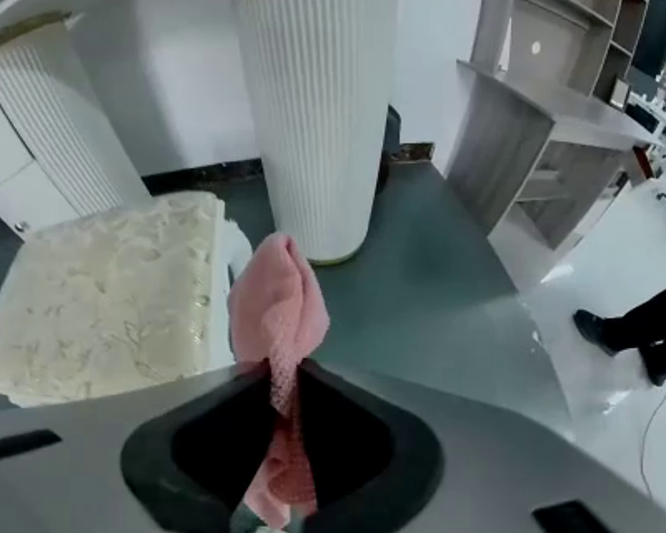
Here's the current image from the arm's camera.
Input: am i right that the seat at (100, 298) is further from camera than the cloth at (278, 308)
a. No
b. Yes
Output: b
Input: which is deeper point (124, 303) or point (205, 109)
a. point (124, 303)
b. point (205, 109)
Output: b
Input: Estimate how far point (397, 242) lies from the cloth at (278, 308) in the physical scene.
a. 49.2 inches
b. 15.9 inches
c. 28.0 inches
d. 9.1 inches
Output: c
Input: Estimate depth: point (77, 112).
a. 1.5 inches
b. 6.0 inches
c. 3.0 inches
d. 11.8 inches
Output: d
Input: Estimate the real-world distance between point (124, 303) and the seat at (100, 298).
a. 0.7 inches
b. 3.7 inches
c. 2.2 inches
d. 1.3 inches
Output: d
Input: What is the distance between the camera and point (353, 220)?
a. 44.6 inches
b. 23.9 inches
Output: b
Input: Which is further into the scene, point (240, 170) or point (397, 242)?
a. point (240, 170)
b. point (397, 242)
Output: a
